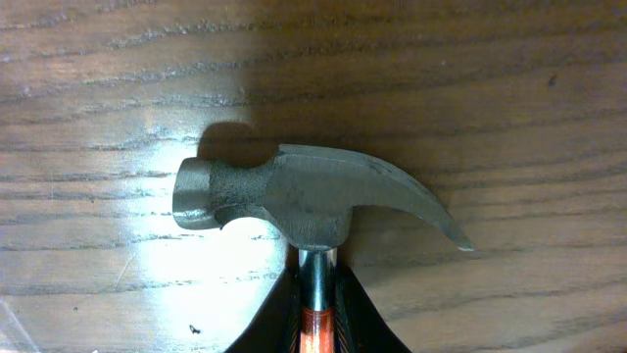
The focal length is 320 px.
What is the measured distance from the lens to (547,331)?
107 mm

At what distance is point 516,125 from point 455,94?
0.69 inches

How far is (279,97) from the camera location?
0.07 meters

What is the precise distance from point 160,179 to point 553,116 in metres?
0.10

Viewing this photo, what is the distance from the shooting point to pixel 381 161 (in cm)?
7.8

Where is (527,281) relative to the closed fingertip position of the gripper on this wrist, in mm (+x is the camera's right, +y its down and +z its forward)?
(67, -2, 2)

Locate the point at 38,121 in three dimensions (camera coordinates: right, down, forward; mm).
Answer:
(-65, -13, 75)

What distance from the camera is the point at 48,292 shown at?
10.1 cm

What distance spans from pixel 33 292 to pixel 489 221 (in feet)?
0.46

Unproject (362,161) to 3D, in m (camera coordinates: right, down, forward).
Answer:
(0.012, -0.003, 0.074)

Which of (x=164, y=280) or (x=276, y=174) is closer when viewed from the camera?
(x=276, y=174)

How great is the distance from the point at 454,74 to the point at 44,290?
5.30 inches

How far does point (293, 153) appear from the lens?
72mm

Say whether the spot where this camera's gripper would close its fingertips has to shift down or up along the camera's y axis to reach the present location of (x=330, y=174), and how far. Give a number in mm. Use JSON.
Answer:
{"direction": "up", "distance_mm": 35}

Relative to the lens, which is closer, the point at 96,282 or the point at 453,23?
the point at 453,23

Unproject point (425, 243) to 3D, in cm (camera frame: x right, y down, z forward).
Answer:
(3.3, 1.9, 9.0)

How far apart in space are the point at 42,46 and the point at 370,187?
0.08m

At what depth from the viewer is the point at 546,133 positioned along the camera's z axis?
7.5 cm

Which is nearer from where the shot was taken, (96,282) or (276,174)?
(276,174)

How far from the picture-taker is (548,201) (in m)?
0.08

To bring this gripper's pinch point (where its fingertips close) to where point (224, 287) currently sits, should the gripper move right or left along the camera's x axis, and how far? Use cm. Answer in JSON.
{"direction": "left", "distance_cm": 2.7}

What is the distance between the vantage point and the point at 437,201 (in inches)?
3.25

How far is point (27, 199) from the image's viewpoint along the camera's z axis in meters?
0.09

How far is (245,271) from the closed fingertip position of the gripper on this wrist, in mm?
20

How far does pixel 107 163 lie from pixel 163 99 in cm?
2.4
